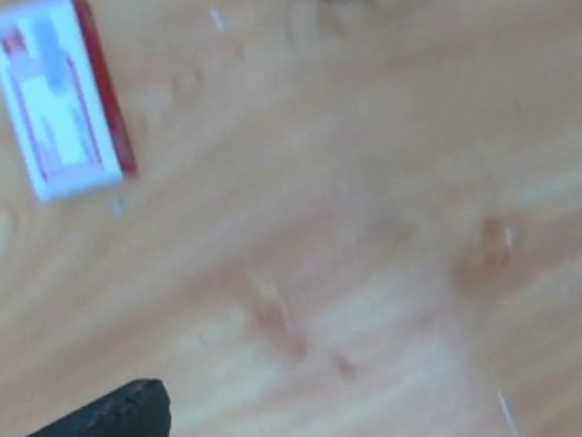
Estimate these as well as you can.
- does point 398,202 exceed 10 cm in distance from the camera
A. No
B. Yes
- B
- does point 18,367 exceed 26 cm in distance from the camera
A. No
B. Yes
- B
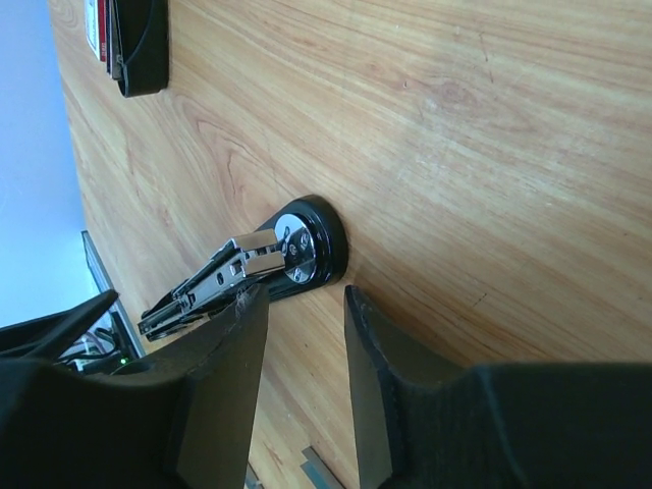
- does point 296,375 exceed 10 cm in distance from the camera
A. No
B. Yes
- B
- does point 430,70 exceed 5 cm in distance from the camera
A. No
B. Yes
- B
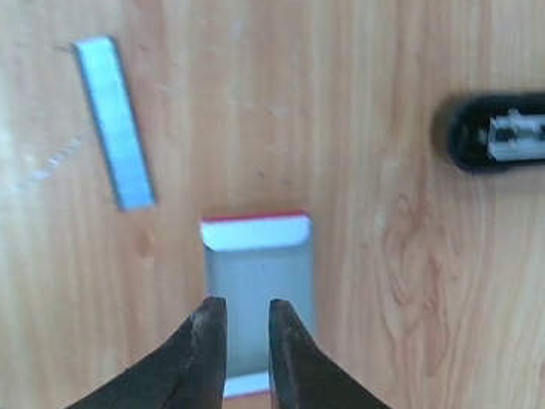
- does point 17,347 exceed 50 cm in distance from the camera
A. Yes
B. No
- B
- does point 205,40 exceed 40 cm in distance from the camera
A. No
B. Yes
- A
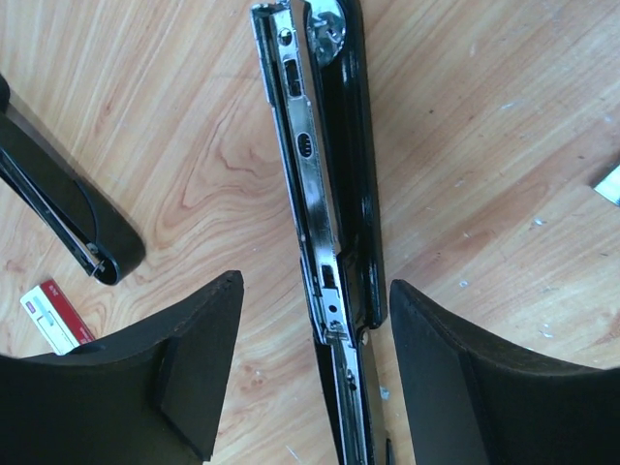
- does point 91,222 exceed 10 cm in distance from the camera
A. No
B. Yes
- B
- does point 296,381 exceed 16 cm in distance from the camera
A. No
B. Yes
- B
